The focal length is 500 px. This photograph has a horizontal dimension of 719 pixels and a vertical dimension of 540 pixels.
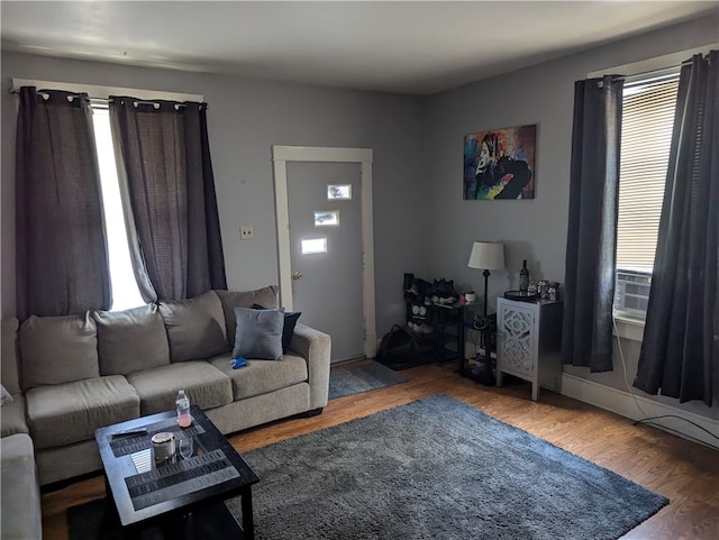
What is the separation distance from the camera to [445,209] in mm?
4820

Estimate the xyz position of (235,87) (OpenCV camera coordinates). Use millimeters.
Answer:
(-981, -1448, 3936)

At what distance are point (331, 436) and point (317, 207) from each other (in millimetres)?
2031

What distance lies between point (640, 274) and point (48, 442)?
3666mm

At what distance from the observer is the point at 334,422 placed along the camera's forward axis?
3.44 metres

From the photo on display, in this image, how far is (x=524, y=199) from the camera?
13.1 feet

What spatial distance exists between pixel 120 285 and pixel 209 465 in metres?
1.94

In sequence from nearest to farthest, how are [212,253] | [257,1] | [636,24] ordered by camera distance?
[257,1] < [636,24] < [212,253]

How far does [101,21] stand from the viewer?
2.64 meters

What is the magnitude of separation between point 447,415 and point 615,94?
242 cm

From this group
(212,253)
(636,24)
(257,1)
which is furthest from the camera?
(212,253)

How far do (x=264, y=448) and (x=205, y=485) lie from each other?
43.5 inches

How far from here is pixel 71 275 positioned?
3312mm

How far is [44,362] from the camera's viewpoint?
3006 millimetres

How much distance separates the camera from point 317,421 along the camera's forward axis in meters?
3.47

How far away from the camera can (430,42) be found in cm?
314

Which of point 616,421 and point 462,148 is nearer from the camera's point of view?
point 616,421

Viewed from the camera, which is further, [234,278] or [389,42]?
[234,278]

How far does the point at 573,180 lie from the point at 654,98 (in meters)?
0.67

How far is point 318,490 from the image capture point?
2613mm

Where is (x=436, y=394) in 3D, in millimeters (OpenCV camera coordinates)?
(599, 970, 3873)

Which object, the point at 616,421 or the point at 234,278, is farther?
the point at 234,278

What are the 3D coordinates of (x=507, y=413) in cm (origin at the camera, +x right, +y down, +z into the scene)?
(104, 101, 351)
